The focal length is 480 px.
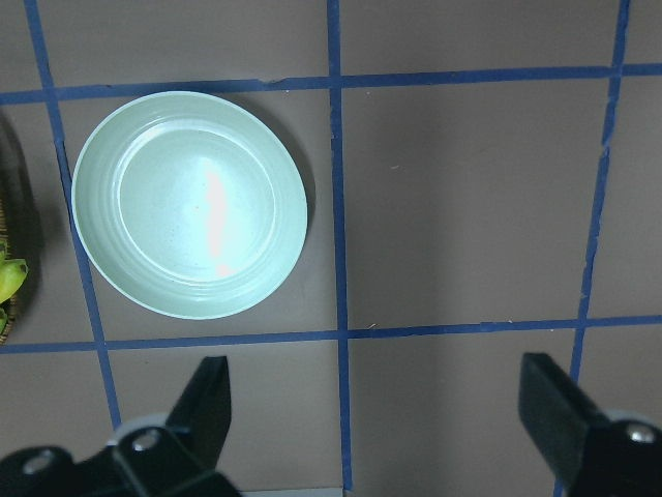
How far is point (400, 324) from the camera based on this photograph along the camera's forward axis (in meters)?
0.481

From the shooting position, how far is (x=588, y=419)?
10.8 centimetres

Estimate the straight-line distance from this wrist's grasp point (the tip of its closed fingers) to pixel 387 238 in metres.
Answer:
0.299

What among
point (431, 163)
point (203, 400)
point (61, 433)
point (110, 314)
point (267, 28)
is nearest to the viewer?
point (203, 400)

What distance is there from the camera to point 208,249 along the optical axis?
44.4 centimetres

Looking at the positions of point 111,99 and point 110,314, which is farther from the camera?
point 110,314

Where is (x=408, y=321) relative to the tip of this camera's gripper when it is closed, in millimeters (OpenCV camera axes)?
(57, 35, 321)

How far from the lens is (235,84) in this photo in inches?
16.03

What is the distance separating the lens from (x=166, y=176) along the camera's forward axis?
0.424 meters

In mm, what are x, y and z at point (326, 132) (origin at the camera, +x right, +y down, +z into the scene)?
(-11, -100, 421)

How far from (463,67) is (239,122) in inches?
7.64

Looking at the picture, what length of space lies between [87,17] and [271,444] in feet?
1.444

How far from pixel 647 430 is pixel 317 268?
0.371 meters

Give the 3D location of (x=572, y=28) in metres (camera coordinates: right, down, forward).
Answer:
(0.194, -0.182, 0.401)

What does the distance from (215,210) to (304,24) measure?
17.5 cm

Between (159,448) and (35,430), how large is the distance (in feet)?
1.718

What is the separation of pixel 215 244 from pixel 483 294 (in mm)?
261

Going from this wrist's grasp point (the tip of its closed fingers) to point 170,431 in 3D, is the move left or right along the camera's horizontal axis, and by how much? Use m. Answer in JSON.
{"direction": "left", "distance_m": 0.049}

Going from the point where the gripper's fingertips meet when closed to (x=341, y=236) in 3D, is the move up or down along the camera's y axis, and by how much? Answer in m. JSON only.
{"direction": "up", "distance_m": 0.048}

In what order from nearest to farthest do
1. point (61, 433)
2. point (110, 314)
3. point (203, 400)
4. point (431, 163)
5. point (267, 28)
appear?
point (203, 400) → point (267, 28) → point (431, 163) → point (110, 314) → point (61, 433)

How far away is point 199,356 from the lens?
0.486 meters

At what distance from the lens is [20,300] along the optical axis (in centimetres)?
46.2

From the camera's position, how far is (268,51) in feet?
1.311

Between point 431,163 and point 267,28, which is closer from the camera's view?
point 267,28

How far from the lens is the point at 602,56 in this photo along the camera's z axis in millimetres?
408

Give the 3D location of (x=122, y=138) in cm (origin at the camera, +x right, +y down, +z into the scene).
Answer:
(-18.1, -9.1, 40.4)

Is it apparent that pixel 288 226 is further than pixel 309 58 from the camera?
Yes
